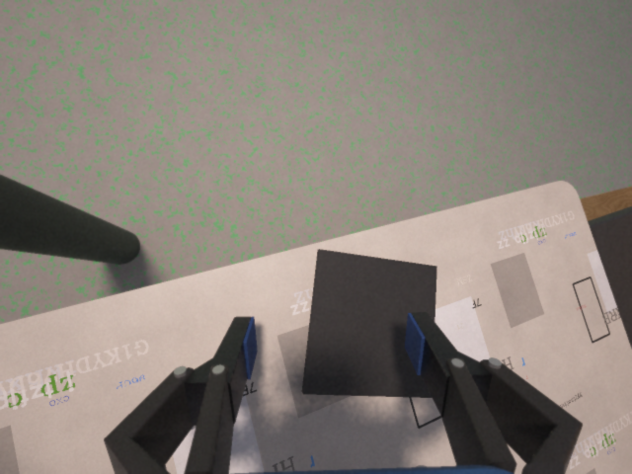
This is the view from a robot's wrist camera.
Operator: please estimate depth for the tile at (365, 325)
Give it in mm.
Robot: About 193 millimetres.
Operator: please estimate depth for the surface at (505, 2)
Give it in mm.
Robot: About 1250 millimetres.
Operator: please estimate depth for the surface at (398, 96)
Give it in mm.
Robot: About 1046 millimetres.
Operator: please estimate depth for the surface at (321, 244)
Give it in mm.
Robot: About 198 millimetres.
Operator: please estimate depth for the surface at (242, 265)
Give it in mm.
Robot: About 183 millimetres.
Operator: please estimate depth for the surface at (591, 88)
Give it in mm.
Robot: About 1308 millimetres.
